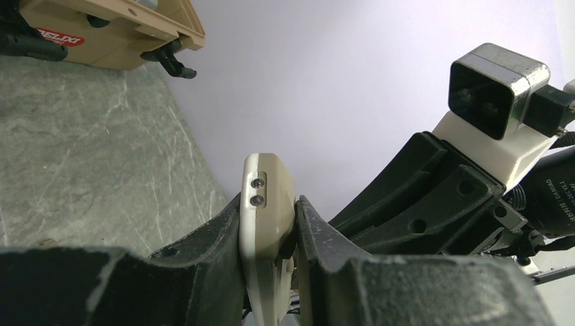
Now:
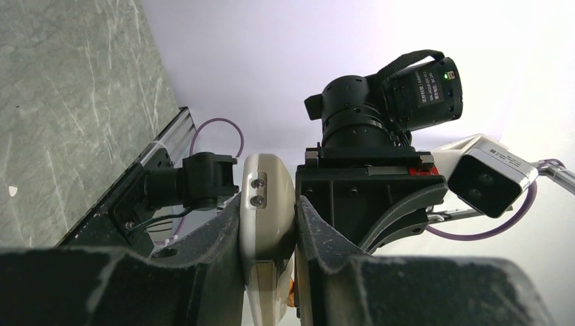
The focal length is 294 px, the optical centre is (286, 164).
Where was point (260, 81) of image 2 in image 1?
[298, 175]
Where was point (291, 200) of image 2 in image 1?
moved
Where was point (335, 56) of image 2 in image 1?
[360, 137]
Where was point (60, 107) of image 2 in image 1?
[132, 233]
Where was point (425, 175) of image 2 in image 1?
moved
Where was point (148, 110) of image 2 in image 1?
[204, 220]
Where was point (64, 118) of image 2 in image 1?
[135, 241]
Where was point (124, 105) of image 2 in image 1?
[183, 220]
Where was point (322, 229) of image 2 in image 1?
on the gripper
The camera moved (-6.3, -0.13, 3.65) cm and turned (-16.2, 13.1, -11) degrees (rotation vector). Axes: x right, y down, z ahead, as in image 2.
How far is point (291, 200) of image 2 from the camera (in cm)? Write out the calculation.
In image 1: it moved, so can't triangulate
Depth by eye ≈ 11.5 cm
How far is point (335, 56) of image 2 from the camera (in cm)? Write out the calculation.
In image 1: (360, 137)
Lens distortion: small
With the camera's turn undone = (360, 137) rotated by (16.2, -13.1, 11) degrees = (306, 60)
Shift in x = 306 - 335 = -29 px
Pixels from centre = 306 - 286 = 20 px
Depth = (focal length × move right - pixels from centre × move ahead) / shift = (294 × (-6.3) - 20 × 3.65) / (-29) = (-1852.2 - 73) / (-29) = -1925.2 / (-29) = 66.4 cm
